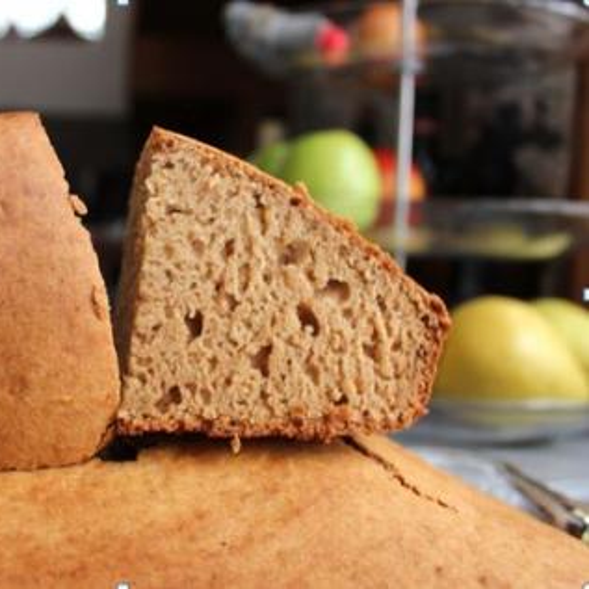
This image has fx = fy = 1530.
Which is closer: pixel (184, 439), the green apple at (337, 173)?

pixel (184, 439)

What's the range from the camera to pixel (69, 288)? No need to be exact.

584 millimetres

I want the one farther from the camera, pixel (6, 396) or pixel (285, 30).

pixel (285, 30)

Based on this photo, what's the distance between the green apple at (337, 173) and pixel (6, 396)? No need to be exact.

521 millimetres

